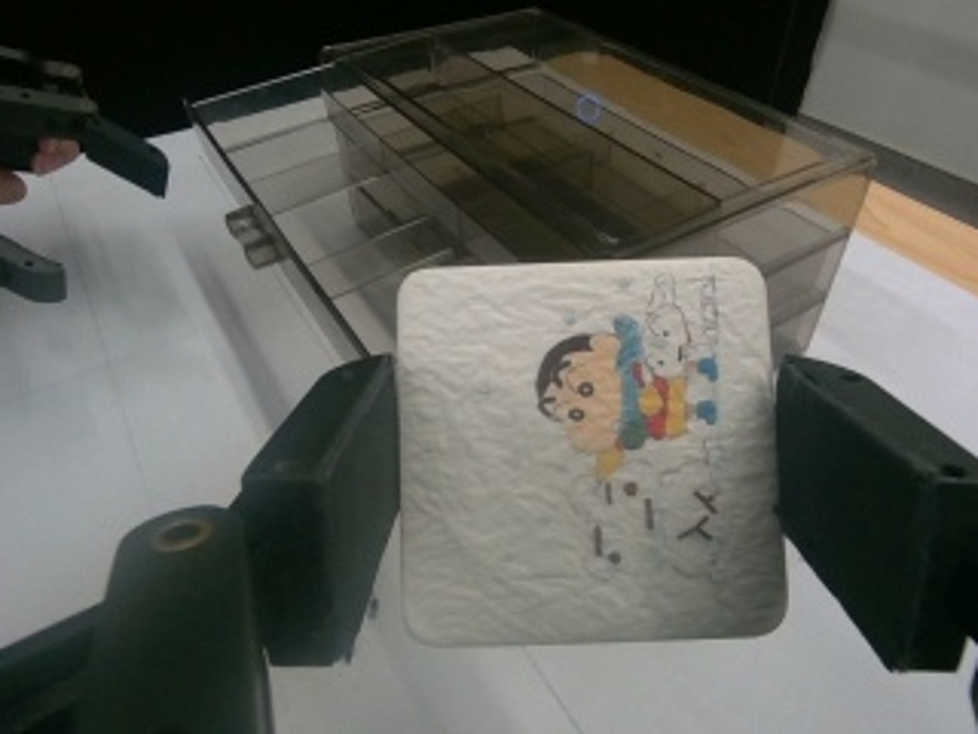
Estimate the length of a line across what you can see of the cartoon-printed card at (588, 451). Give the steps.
True span ~ 5.2 cm
Edges: (581, 265), (596, 641)
Span in the image = sqrt((596 - 581)**2 + (641 - 265)**2) = 376 px
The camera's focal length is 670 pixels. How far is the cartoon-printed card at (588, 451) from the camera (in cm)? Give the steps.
Depth = focal length * true span / span in the image = 670 * 5.2 / 376 = 9.3 cm
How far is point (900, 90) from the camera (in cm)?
151.2
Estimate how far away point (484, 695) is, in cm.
20.8
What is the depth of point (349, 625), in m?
0.076
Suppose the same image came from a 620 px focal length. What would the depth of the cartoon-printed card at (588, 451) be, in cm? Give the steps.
Depth = focal length * true span / span in the image = 620 * 5.2 / 376 = 8.6 cm
